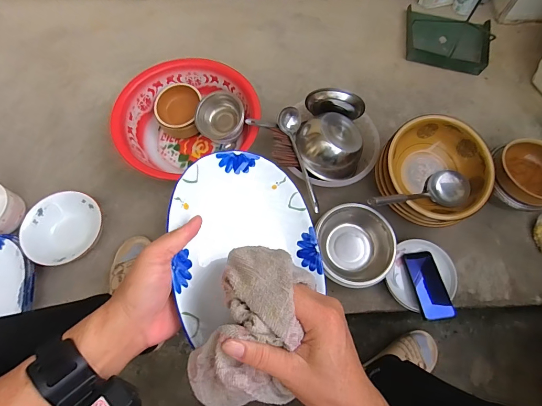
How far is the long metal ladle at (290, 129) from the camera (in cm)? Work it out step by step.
Opposite edges: (293, 106), (314, 213)
Actual size ≈ 26.8 cm
Size in pixels = sqrt((314 - 293)^2 + (213 - 106)^2) = 109 px
Focal length ≈ 320 px
Depth = focal length * actual size / size in pixels = 320 * 26.8 / 109 = 78.7 cm
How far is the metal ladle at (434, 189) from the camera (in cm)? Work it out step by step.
Opposite edges: (368, 199), (466, 200)
Actual size ≈ 23.2 cm
Size in pixels = sqrt((466 - 368)^2 + (200 - 199)^2) = 98 px
Depth = focal length * actual size / size in pixels = 320 * 23.2 / 98 = 75.8 cm
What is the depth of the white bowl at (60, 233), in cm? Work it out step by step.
Opposite edges: (19, 228), (101, 228)
Actual size ≈ 19.8 cm
Size in pixels = 101 - 19 = 82 px
Depth = focal length * actual size / size in pixels = 320 * 19.8 / 82 = 77.3 cm
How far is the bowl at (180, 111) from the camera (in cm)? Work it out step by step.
Opposite edges: (177, 83), (177, 139)
Actual size ≈ 15.6 cm
Size in pixels = 139 - 83 = 56 px
Depth = focal length * actual size / size in pixels = 320 * 15.6 / 56 = 89.1 cm
